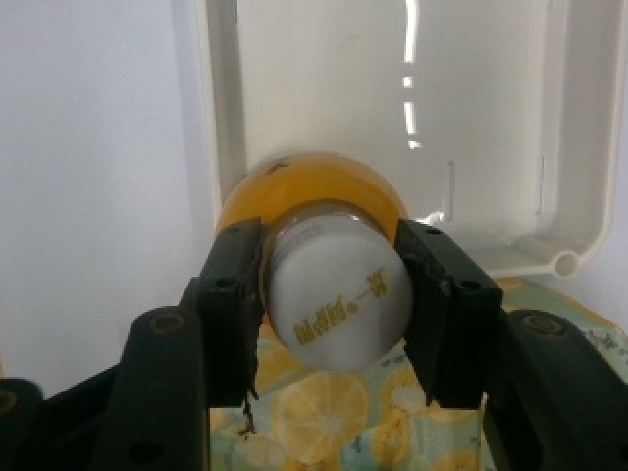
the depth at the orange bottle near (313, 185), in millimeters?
125 millimeters.
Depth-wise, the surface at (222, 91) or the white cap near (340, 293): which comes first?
The white cap near (340, 293).
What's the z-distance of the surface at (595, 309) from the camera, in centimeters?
28.5 centimeters.
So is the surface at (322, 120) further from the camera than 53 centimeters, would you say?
Nope.
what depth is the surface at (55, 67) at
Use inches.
8.5 inches.
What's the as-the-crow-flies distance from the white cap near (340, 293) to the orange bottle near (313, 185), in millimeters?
45 millimeters.
